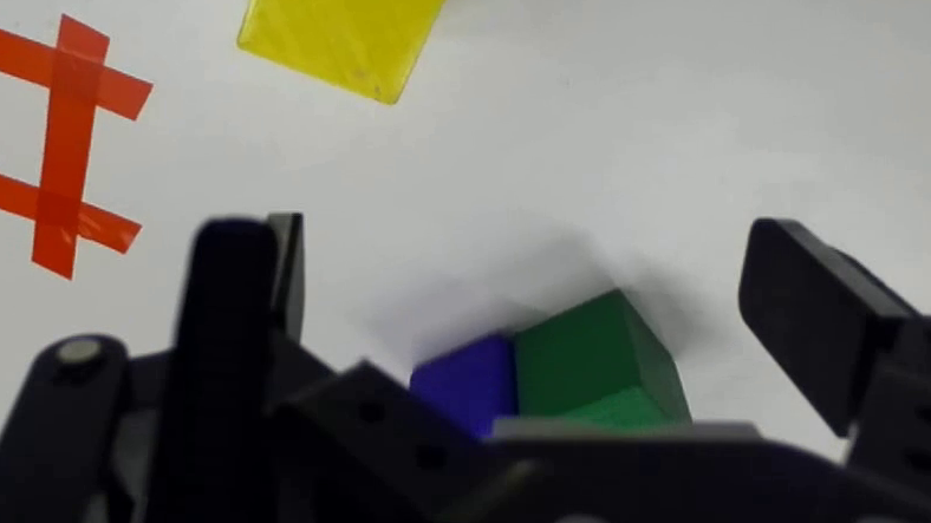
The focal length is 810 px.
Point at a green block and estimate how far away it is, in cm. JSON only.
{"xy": [597, 377], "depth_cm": 29.7}
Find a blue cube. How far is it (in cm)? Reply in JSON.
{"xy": [466, 379], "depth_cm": 33.2}
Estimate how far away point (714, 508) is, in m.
0.077
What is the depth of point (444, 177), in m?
0.308
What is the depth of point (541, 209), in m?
0.310
